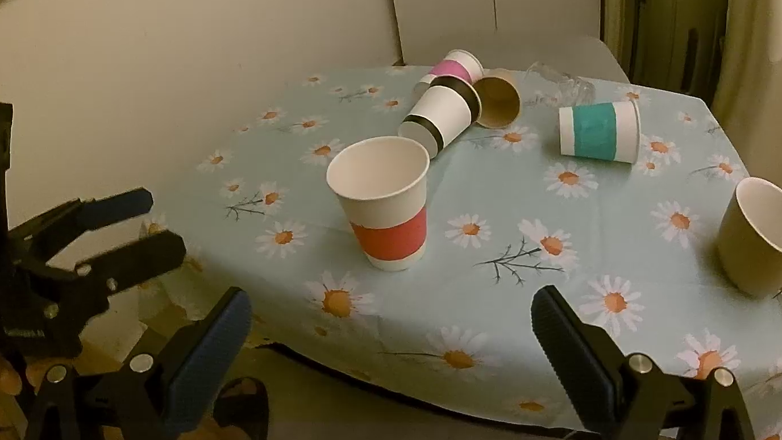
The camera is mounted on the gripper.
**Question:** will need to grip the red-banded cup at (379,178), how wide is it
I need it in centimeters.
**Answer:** 6cm

